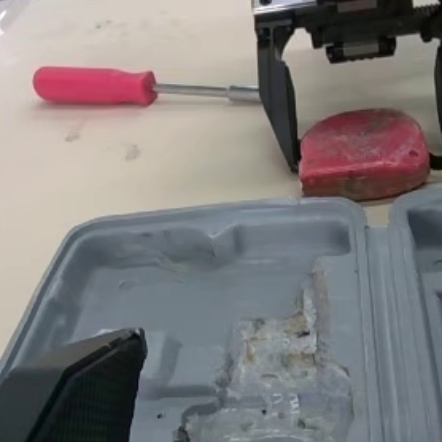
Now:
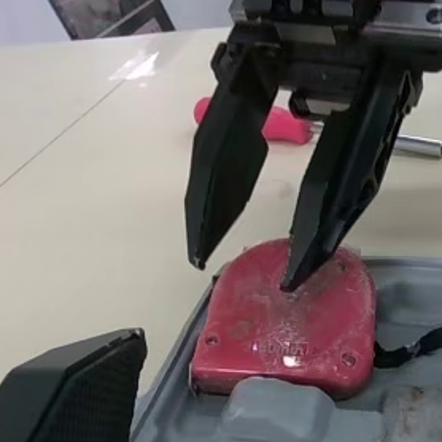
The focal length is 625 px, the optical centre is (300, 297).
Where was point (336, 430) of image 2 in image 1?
[182, 366]
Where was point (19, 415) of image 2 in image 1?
on the gripper
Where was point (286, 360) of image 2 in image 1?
moved
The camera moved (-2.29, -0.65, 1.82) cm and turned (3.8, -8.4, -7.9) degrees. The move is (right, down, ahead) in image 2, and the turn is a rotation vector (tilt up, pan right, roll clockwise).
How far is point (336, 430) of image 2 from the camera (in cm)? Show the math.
Match in image 1: (182, 366)
Lens distortion: small
With the camera's turn undone = (182, 366) rotated by (-3.8, 8.4, 7.9) degrees = (263, 396)
Parallax in x = 263 - 336 = -73 px
Pixels from centre = 263 - 300 = -37 px
Depth = (focal length * move right - pixels from centre * move ahead) / parallax = (625 * (-2.29) - (-37) * 1.82) / (-73) = (-1431.25 - (-67.34)) / (-73) = -1363.91 / (-73) = 18.7 cm
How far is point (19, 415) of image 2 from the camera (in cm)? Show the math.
Match in image 1: it moves with the camera, so can't triangulate
Estimated depth ≈ 6.7 cm
